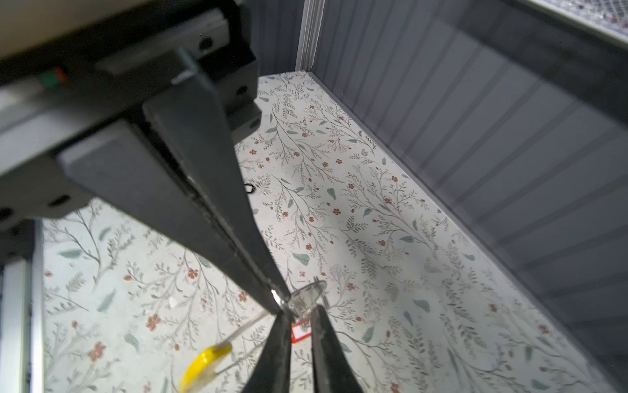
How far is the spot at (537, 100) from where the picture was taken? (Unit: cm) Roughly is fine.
Around 37 cm.

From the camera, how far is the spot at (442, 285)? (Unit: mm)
Around 415 mm.

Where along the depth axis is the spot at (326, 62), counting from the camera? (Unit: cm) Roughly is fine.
Around 75 cm.

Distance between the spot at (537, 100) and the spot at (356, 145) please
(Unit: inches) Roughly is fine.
Around 13 in.

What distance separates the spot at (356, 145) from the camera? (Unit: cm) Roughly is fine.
Around 60 cm.

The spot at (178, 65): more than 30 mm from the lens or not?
Yes.

